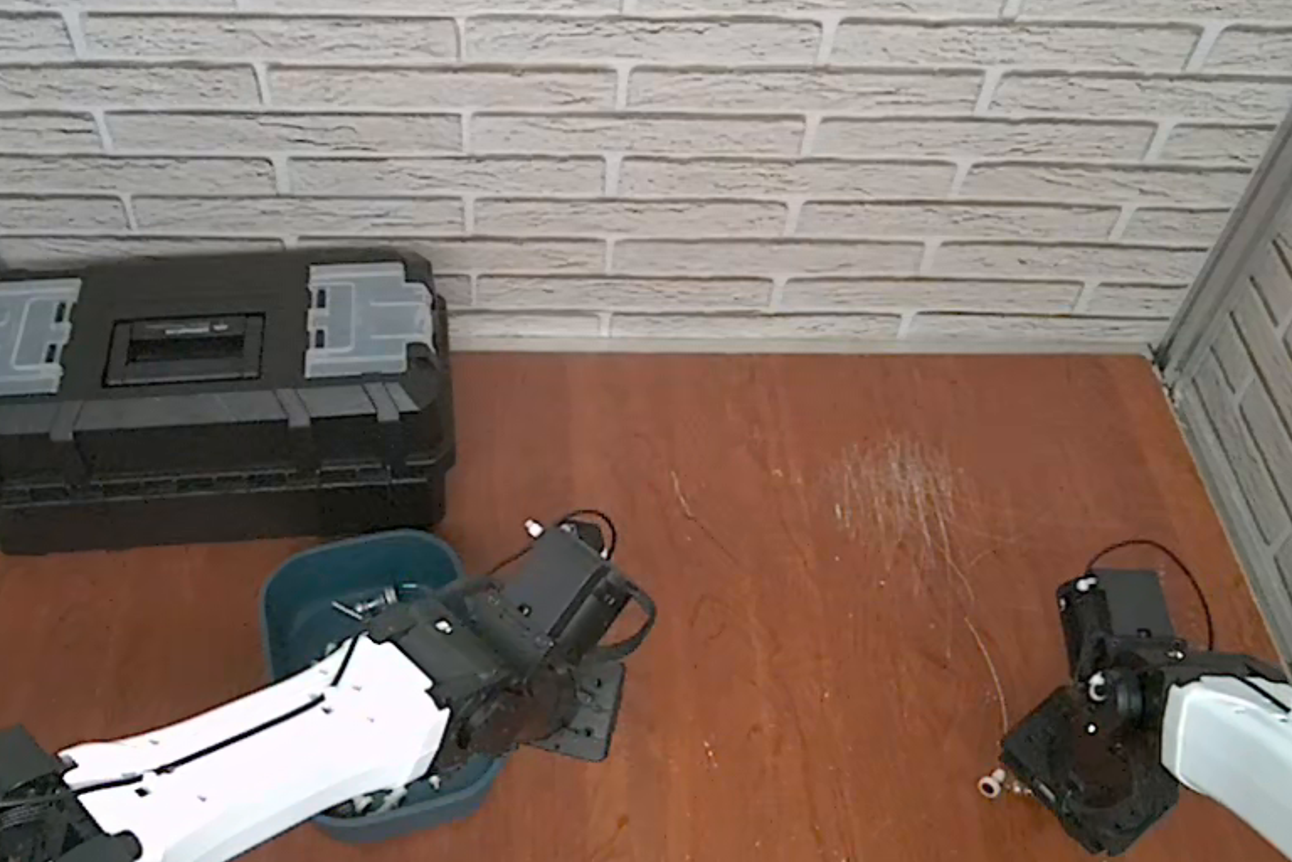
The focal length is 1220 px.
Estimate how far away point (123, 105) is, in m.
1.060
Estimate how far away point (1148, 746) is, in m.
0.666
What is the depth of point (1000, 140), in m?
1.089
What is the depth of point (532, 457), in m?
1.143
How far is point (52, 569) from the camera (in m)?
1.064
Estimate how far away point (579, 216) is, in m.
1.151
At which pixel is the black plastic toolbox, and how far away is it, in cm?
(172, 398), 94.8 cm
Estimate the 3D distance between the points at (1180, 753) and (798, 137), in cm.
64.2
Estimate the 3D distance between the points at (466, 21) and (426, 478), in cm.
37.7
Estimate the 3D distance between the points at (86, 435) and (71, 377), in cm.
5.3
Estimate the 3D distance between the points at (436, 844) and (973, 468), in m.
0.603
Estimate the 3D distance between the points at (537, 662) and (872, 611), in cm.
47.7
